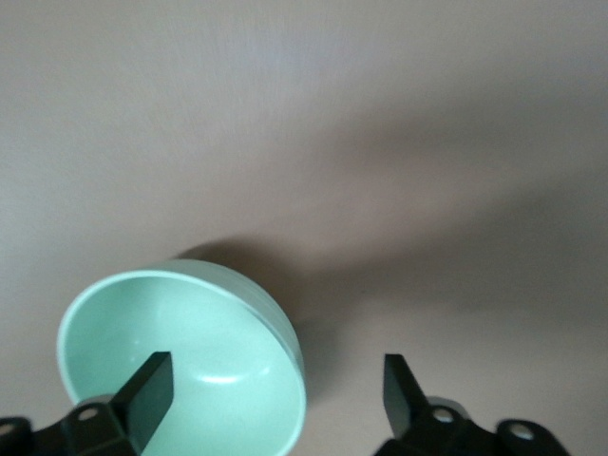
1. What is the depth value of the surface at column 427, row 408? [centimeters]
approx. 11.0 centimeters
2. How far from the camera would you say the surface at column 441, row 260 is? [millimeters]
approx. 201 millimeters
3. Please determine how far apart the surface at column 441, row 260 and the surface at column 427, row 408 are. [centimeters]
approx. 10.5 centimeters
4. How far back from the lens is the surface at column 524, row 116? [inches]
approx. 6.8 inches
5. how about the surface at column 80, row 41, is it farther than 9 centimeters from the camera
yes
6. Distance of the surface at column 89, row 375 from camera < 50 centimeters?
yes
